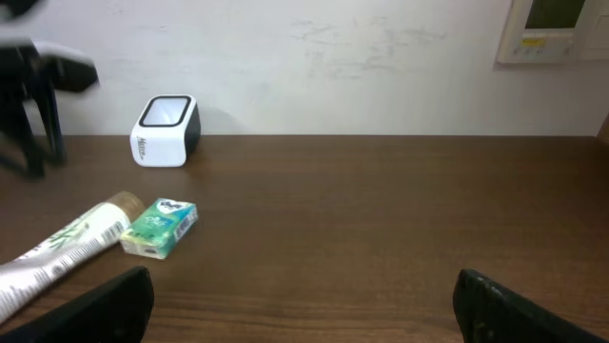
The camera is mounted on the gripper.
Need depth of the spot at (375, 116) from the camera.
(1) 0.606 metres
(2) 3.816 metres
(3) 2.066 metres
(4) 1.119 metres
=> (1)
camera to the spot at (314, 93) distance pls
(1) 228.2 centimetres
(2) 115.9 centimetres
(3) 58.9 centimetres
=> (3)
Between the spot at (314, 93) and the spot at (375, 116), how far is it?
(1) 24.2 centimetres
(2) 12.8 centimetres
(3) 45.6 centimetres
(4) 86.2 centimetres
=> (2)
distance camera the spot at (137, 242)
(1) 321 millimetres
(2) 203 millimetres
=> (1)
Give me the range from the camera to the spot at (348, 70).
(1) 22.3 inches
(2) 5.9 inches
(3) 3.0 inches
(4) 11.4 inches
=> (1)
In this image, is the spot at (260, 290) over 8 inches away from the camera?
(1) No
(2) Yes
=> (2)
